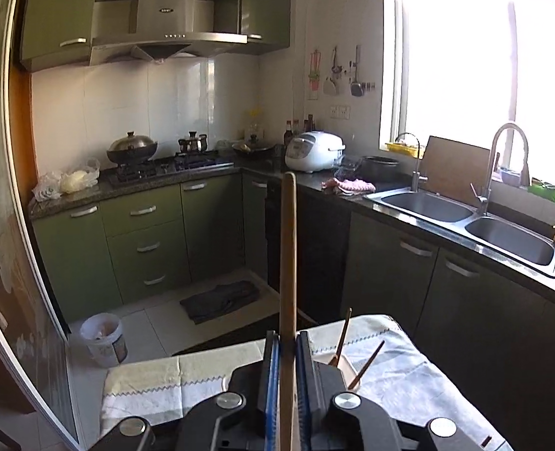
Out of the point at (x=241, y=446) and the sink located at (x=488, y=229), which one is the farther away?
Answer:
The farther one is the sink located at (x=488, y=229).
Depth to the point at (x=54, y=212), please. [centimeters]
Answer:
I'd say 127.8 centimeters.
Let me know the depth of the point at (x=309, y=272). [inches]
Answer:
It's 60.0 inches away.
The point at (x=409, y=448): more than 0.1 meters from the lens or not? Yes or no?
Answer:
No.
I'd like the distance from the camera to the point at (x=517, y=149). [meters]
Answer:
It's 1.100 meters away.
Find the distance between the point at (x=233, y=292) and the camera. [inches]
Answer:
76.0 inches from the camera.
